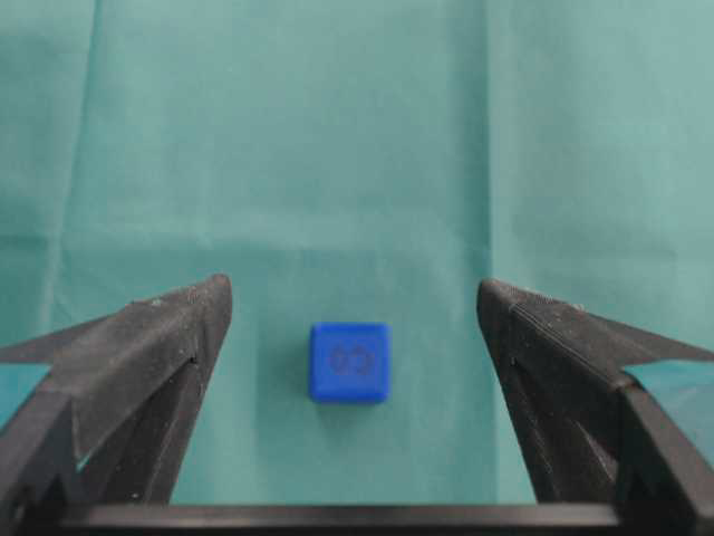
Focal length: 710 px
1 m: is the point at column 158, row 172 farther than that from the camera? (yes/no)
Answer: No
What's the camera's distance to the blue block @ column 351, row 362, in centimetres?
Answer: 34.8 cm
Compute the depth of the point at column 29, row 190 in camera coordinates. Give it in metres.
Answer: 0.404 m
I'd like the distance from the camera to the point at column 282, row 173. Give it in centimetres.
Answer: 41.4 cm
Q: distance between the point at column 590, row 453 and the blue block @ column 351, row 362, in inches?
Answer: 8.9 in
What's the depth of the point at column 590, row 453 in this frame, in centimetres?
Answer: 12.7 cm
